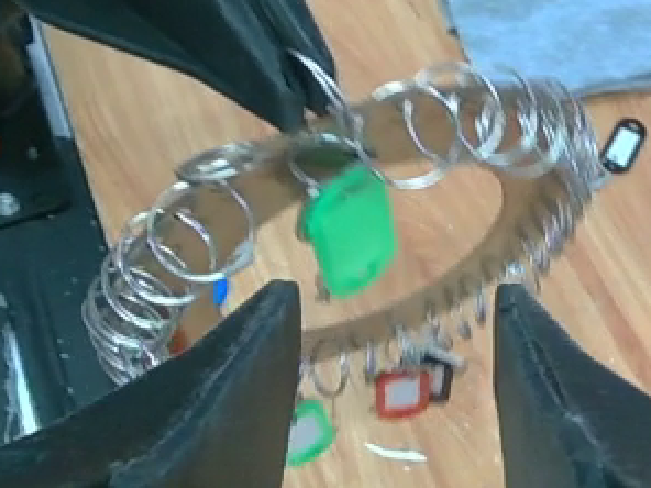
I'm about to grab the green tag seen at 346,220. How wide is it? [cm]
1.9 cm.
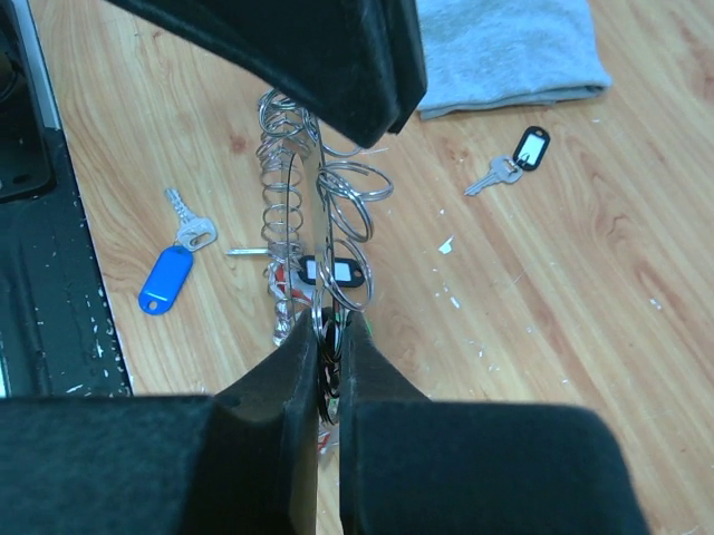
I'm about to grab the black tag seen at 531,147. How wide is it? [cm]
2.2 cm.
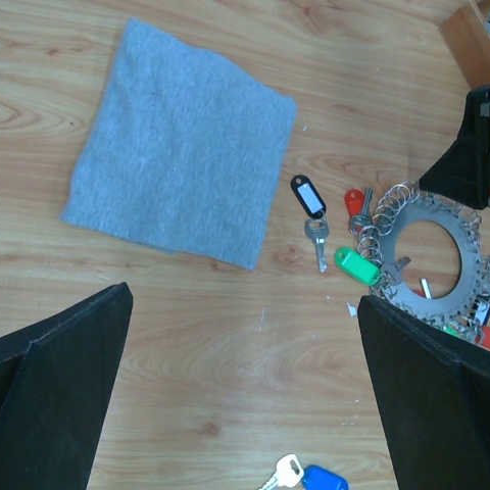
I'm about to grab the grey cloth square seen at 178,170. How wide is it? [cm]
16.6 cm.
